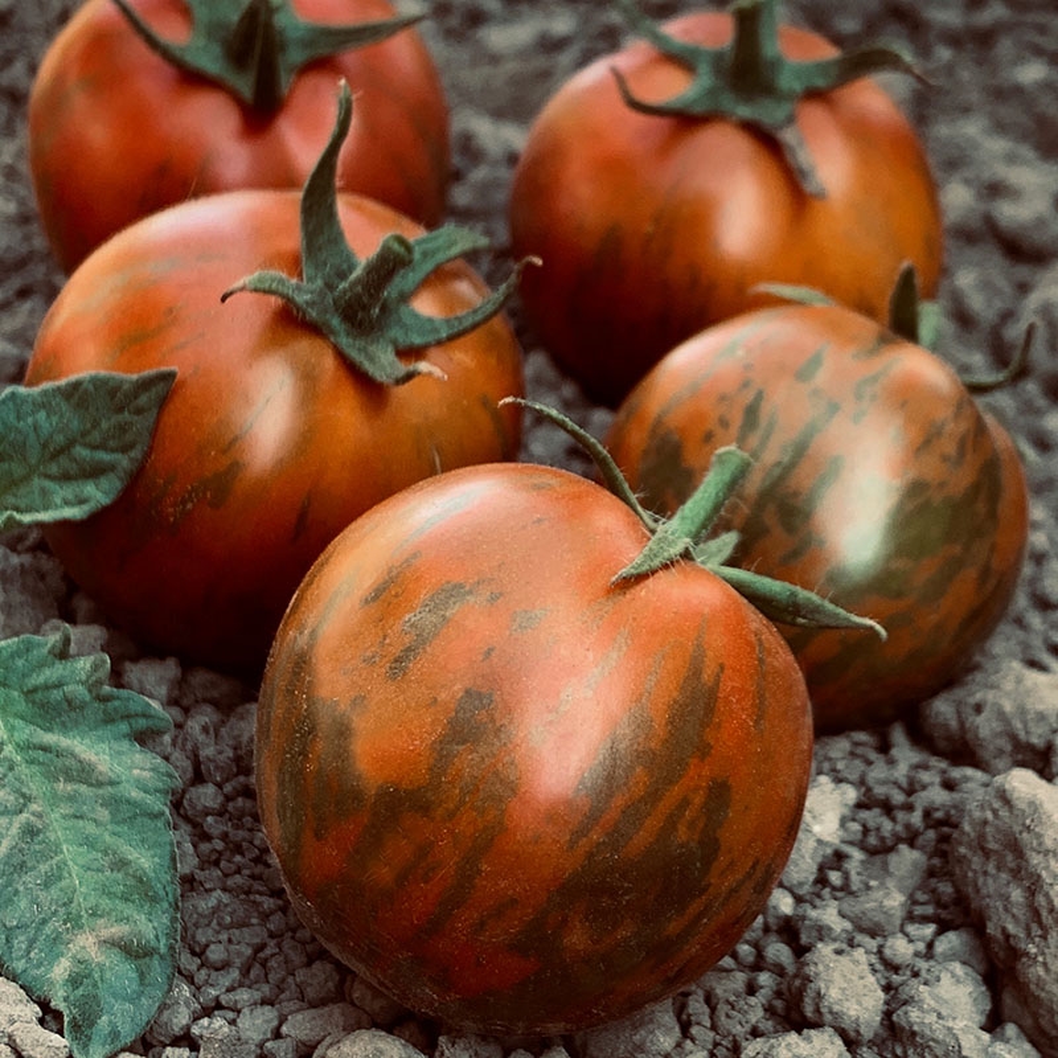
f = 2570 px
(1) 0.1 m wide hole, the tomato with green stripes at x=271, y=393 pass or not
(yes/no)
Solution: yes
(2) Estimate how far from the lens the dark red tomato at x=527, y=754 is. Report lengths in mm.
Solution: 271 mm
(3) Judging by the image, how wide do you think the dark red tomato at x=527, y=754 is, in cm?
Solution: 6.0 cm
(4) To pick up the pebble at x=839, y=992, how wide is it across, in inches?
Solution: 0.5 in
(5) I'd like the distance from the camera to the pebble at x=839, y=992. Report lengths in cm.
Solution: 30.2 cm
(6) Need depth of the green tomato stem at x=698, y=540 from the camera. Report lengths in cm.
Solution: 29.8 cm
